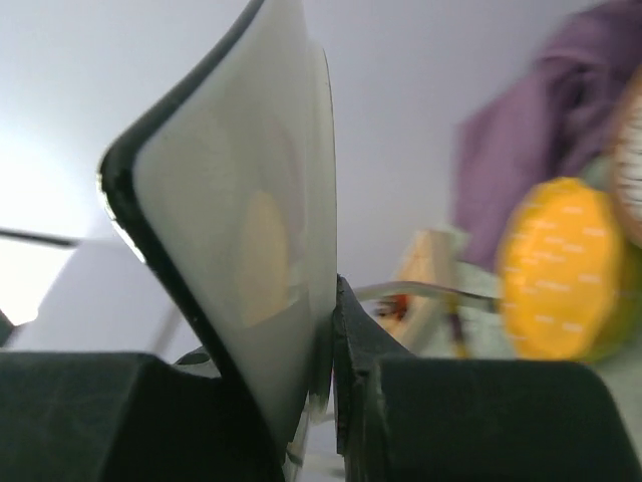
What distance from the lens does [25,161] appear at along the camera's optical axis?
886 millimetres

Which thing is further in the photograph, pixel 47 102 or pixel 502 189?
pixel 47 102

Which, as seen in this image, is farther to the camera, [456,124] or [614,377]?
[456,124]

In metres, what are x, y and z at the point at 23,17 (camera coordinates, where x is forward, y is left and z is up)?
(0.633, 0.492, 0.357)

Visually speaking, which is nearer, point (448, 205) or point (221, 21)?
point (221, 21)

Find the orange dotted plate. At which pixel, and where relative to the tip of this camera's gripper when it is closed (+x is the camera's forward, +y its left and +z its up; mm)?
(557,266), offset (264, -247, -11)

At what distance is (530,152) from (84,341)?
3.232 feet

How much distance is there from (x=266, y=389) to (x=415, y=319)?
27.91 inches

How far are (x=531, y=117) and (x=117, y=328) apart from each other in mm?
958

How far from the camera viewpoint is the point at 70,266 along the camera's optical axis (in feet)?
3.373

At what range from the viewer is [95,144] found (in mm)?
817

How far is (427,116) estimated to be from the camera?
669mm

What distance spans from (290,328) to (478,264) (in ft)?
1.868

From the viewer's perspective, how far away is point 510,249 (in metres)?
0.500

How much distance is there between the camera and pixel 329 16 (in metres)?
0.566

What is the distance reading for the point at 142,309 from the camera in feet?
3.238

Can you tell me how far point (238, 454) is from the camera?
0.064m

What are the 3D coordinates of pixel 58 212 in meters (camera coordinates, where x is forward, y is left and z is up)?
(1.017, 0.702, 0.069)
